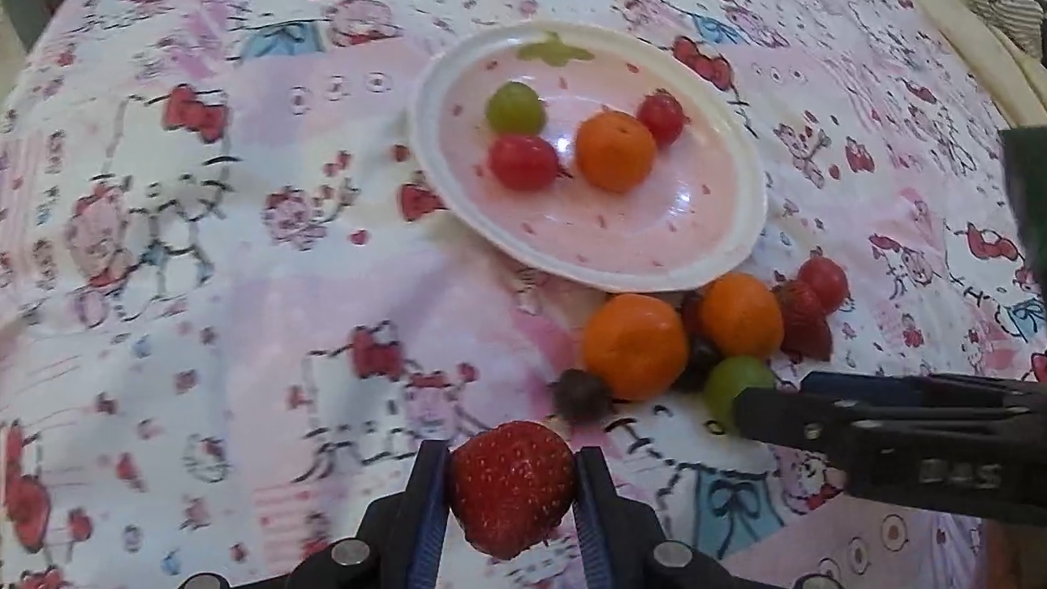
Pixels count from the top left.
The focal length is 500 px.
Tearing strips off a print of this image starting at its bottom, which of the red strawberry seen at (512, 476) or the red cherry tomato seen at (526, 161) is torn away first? The red strawberry.
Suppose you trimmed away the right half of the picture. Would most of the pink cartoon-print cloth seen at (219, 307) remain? Yes.
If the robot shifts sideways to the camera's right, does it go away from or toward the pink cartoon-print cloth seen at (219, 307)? Away from.
